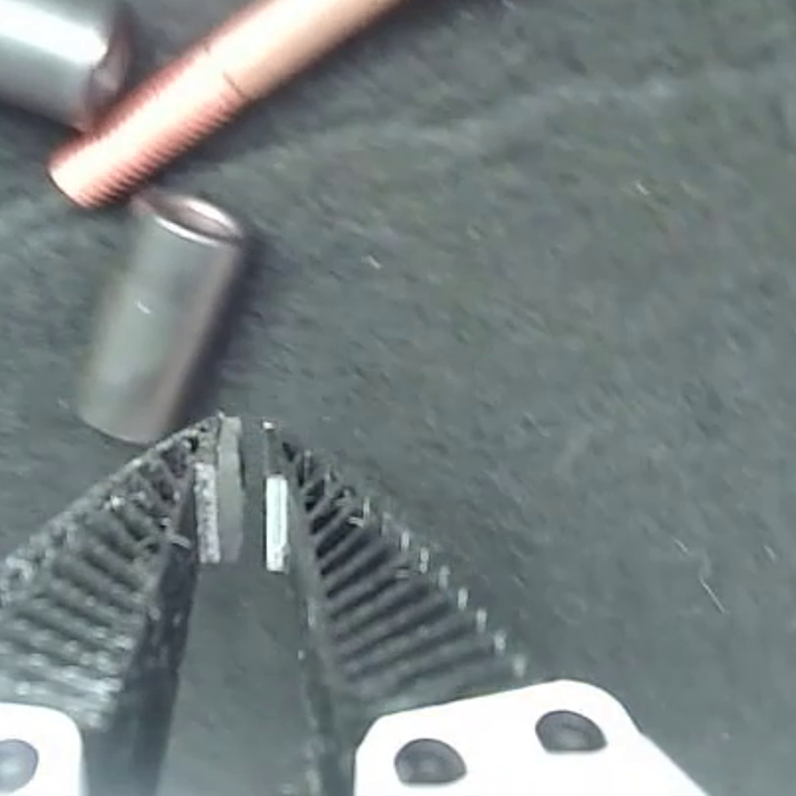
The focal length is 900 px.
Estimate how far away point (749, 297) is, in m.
0.14
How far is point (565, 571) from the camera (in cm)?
16.0
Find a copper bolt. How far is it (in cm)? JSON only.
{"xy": [303, 14], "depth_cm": 12.3}
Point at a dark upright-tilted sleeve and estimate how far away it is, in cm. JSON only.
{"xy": [160, 313], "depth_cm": 13.9}
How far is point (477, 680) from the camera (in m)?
0.09
